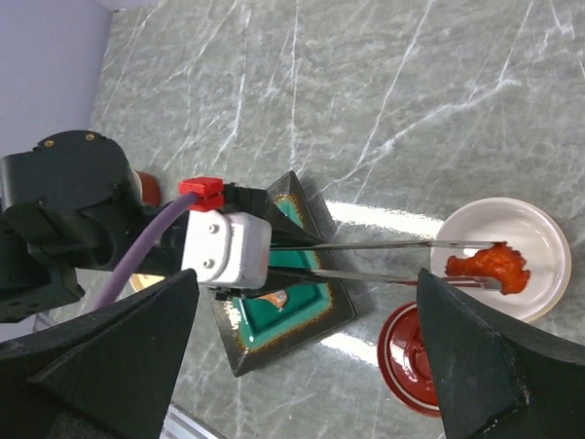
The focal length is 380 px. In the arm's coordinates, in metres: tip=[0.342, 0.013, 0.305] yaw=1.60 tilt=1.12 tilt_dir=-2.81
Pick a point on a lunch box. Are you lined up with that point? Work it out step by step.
Lunch box: at (261, 313)
Spot straight below the gripper: (467, 288)
Offset right in the picture ≈ -0.265 m
Offset up in the picture ≈ -0.033 m
Picture right, in the arm's axes = (cos(yaw), sin(yaw)) = (cos(1.60), sin(1.60)) = (-0.029, 1.000)
Picture up, in the arm's axes = (-sin(yaw), cos(yaw)) = (-1.000, -0.029)
Move = offset right * picture right + offset up * picture up = -0.265 * (-0.029, 1.000) + (-0.033) * (-1.000, -0.029) = (0.041, -0.264) m
New position = tip + move = (0.342, 0.013) + (0.041, -0.264) = (0.383, -0.251) m
Length of the move = sqrt(0.041^2 + (-0.264)^2) = 0.267 m
Lined up (within 0.02 m)? 0.267 >= 0.02, so no
